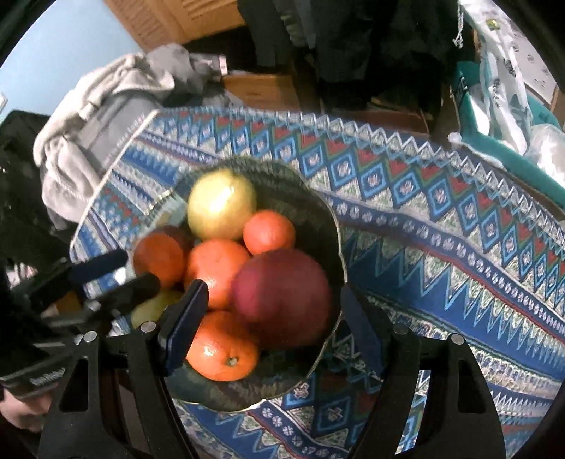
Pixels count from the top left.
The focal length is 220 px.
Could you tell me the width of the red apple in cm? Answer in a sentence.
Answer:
In reality, the red apple is 5.7cm wide.
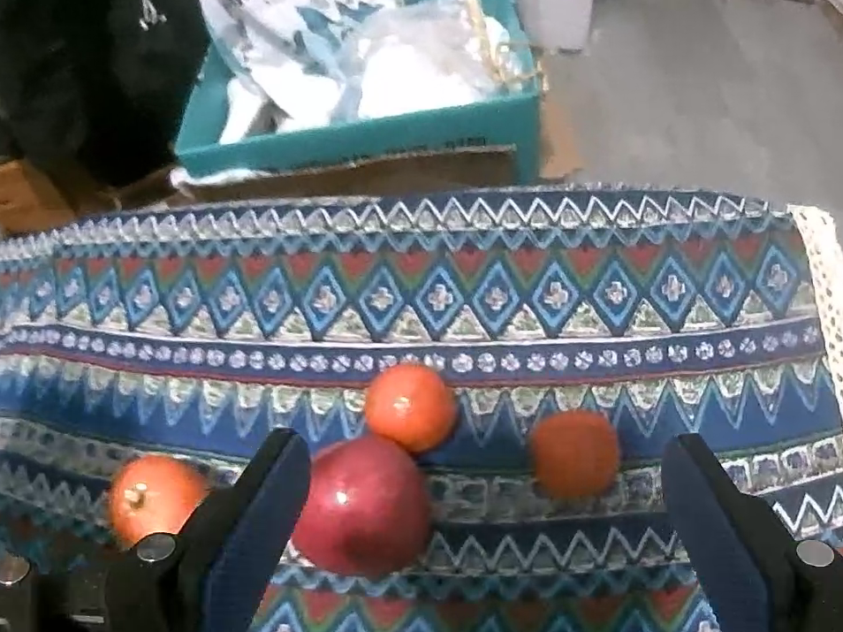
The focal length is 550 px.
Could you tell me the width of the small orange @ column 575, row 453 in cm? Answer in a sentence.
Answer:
In reality, the small orange @ column 575, row 453 is 4.3cm wide.
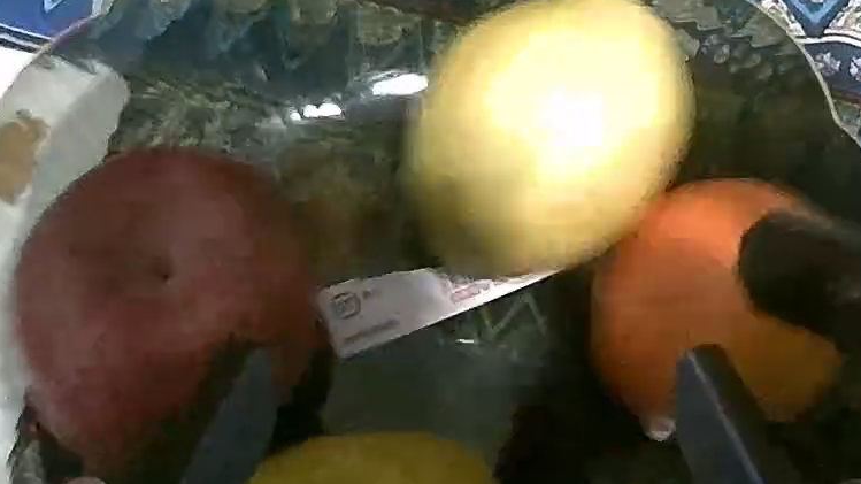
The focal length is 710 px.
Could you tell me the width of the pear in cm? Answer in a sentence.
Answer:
In reality, the pear is 7.3cm wide.
